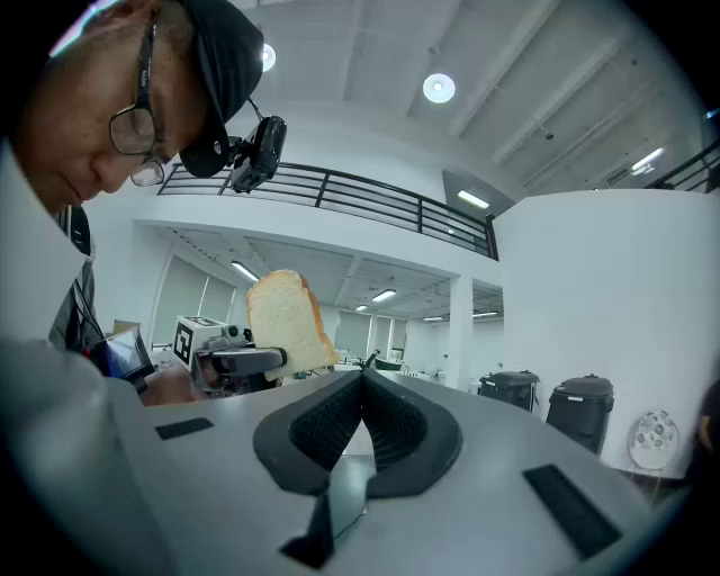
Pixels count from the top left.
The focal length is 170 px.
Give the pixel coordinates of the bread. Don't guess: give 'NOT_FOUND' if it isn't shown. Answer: (287, 321)
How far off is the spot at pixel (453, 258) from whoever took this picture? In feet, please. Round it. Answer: around 7 feet
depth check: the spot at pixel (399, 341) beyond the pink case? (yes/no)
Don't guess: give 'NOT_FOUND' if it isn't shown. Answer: NOT_FOUND
